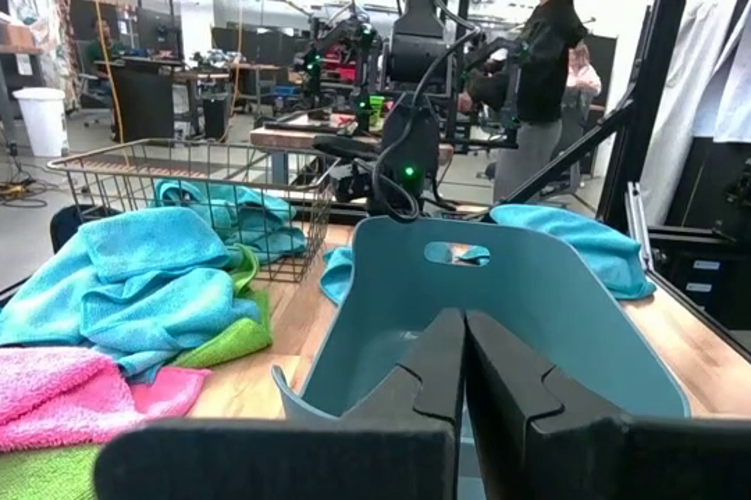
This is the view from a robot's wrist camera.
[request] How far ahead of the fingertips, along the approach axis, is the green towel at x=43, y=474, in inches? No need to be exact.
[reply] 3 inches.
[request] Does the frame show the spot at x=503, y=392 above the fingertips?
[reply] No.
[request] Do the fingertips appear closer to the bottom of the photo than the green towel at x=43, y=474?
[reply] No.
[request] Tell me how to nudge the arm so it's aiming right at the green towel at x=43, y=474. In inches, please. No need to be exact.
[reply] Left by 8 inches, down by 5 inches.
